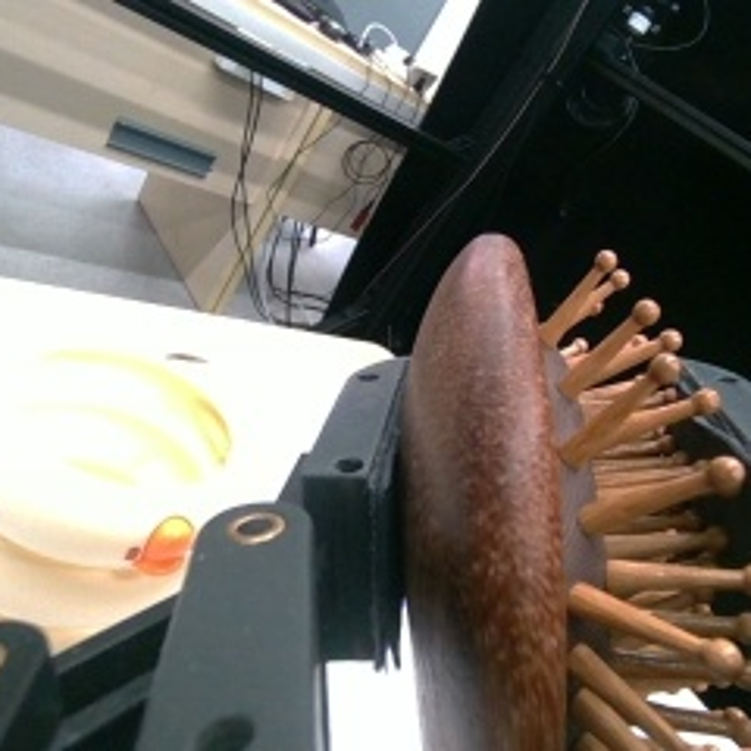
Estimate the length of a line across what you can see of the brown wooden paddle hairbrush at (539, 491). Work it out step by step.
Actual size ≈ 4.1 cm
Edges: (405, 495), (740, 487)
Apparent size = √((740 − 405)² + (495 − 487)²) = 335 px
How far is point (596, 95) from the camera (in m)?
1.433
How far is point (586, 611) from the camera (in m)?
0.080
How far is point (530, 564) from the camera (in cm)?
6.8
